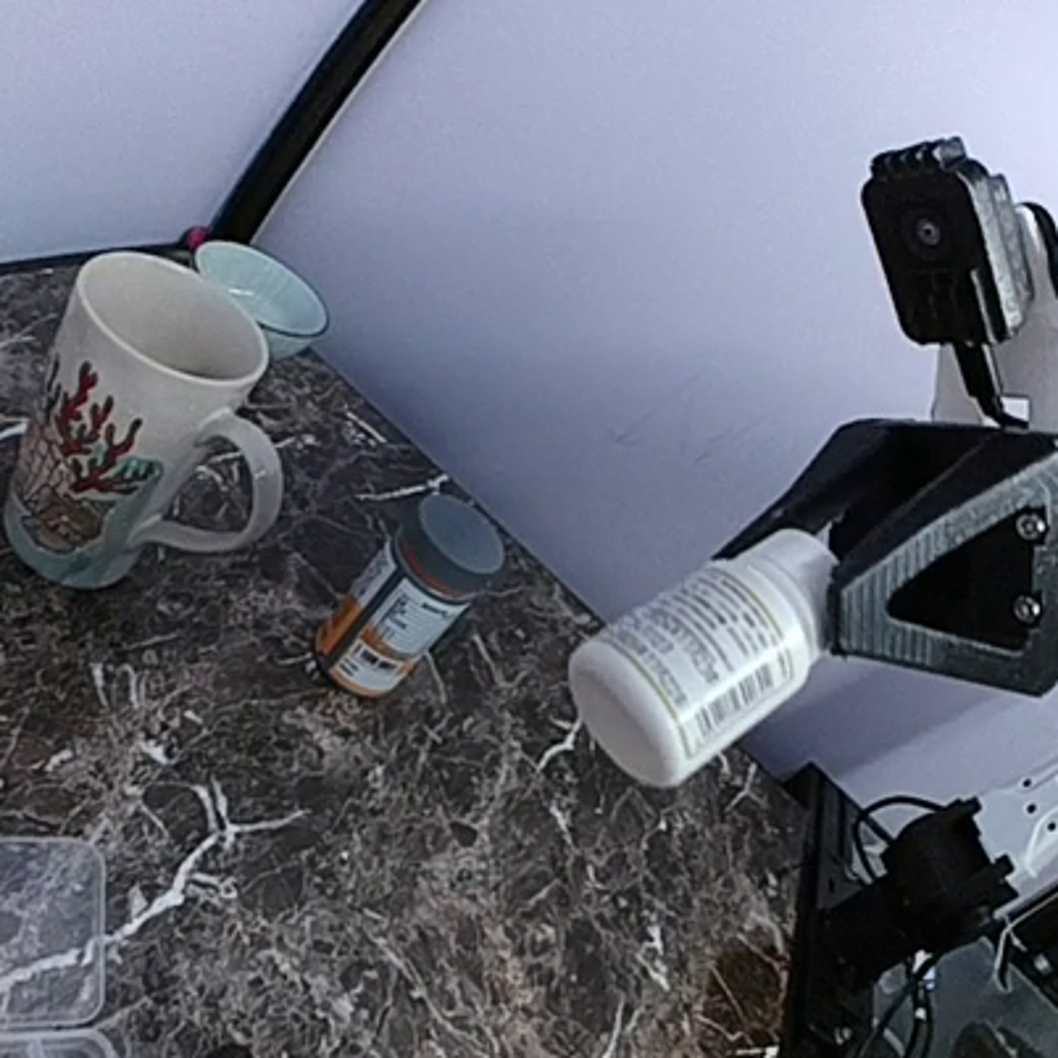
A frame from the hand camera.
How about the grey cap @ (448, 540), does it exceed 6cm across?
No.
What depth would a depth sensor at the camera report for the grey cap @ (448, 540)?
Approx. 42.7cm.
